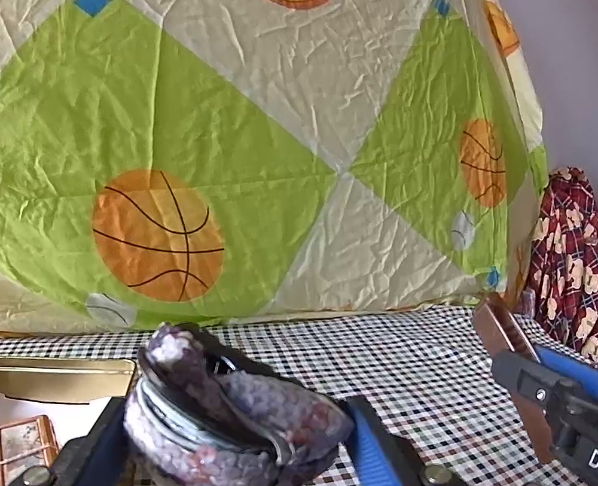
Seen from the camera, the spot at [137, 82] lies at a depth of 36.6 cm.
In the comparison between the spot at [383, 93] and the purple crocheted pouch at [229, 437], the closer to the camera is the purple crocheted pouch at [229, 437].
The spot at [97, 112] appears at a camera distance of 35.0 cm.
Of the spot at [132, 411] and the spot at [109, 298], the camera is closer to the spot at [132, 411].
